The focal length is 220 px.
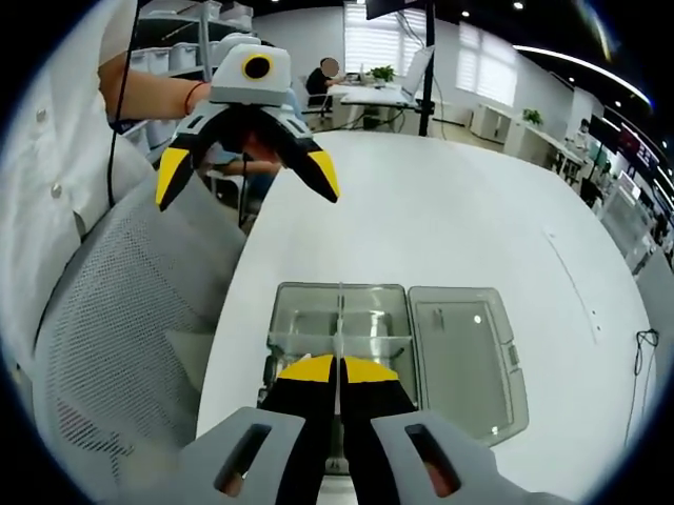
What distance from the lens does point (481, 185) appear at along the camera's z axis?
42.2 centimetres

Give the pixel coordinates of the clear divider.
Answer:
[339, 315]

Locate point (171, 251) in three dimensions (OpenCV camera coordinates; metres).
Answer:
(-0.195, -0.007, 0.208)

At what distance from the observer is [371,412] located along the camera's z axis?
6.1 cm

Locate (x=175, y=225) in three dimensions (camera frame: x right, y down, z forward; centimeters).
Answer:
(-19.3, -3.8, 21.3)

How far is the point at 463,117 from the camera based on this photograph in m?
3.491

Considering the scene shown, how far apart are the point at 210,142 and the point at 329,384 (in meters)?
0.208

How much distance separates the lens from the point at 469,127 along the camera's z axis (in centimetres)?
360.5

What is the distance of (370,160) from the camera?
47.9 centimetres

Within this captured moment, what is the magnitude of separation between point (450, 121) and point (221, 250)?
5.158 meters

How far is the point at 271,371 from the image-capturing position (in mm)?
150

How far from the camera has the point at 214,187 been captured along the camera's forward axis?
1001mm

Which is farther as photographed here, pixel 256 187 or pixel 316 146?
pixel 256 187

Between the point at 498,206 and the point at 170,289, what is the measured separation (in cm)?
57.0

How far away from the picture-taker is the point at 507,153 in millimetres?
2562

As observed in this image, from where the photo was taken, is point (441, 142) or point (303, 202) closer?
point (303, 202)

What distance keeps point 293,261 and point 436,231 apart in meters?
0.212

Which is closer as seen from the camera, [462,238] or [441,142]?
[462,238]
